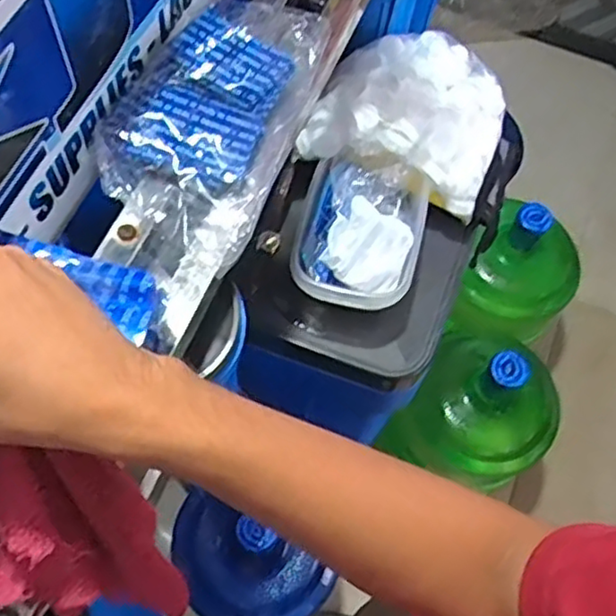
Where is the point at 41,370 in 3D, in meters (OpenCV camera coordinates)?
(-0.104, 0.024, 0.269)

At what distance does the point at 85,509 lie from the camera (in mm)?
349

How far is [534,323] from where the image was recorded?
1290 mm

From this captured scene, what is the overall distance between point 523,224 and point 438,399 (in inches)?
15.23

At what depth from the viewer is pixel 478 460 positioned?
46.12 inches

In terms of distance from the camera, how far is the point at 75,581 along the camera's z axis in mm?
362

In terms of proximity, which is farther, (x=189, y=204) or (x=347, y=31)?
(x=347, y=31)

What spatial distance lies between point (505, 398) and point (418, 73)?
0.599 metres

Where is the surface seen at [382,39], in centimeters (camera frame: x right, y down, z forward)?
(8.8, -31.6, 81.5)

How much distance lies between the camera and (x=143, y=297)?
382mm

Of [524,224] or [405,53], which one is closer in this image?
[405,53]

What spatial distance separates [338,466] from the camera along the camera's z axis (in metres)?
0.338

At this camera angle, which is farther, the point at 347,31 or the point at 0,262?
the point at 347,31

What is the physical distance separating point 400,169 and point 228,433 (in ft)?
1.597

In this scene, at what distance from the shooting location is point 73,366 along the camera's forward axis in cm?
27.8

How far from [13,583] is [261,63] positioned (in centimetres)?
38.3

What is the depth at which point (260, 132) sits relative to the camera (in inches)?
19.79

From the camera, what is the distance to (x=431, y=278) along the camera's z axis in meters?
0.767

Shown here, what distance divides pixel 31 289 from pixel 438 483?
8.92 inches

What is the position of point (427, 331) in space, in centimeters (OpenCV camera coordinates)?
(12.6, 2.5, 73.4)

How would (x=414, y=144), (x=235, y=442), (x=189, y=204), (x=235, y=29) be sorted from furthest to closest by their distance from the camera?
1. (x=414, y=144)
2. (x=235, y=29)
3. (x=189, y=204)
4. (x=235, y=442)

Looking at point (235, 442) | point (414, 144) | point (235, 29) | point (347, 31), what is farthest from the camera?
point (414, 144)

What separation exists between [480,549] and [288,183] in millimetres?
494
